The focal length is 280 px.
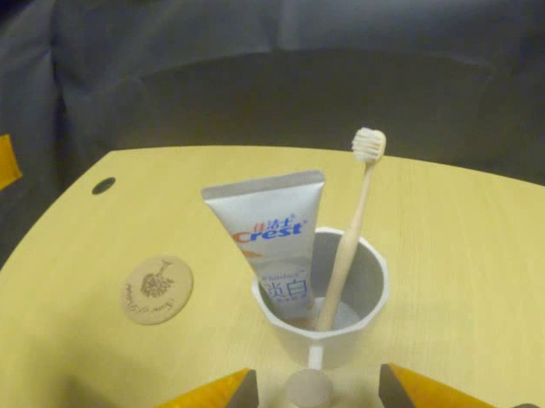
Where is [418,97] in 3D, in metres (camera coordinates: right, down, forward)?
(0.203, -0.189, 0.342)

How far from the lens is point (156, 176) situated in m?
0.48

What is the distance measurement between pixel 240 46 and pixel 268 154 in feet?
0.75

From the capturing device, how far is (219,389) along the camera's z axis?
102mm

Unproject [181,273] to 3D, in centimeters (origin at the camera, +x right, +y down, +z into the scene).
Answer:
(-10.2, 8.2, 28.8)

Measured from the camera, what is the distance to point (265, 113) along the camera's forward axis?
0.46 m

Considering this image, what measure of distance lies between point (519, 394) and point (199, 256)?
0.37 m

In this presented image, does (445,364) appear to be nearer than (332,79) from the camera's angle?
Yes

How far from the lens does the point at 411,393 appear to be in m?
0.08

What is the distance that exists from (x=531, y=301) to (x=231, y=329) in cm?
31.2

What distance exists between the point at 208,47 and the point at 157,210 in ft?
1.07

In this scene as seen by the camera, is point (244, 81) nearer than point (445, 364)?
No

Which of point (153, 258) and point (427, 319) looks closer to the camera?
point (427, 319)

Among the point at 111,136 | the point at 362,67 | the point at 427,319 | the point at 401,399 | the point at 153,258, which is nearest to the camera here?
the point at 401,399

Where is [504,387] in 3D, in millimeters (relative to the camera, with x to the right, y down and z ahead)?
(191, 168, 118)

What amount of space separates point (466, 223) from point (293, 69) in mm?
355

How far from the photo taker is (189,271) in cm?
28.9

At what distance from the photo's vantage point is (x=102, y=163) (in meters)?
0.61

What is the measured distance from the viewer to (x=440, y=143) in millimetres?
373

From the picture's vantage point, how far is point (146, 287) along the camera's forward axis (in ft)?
0.90

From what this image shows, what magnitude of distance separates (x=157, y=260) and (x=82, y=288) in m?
0.13

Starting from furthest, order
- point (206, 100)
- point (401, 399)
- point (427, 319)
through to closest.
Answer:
point (206, 100) → point (427, 319) → point (401, 399)

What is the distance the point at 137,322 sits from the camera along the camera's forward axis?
24.0cm
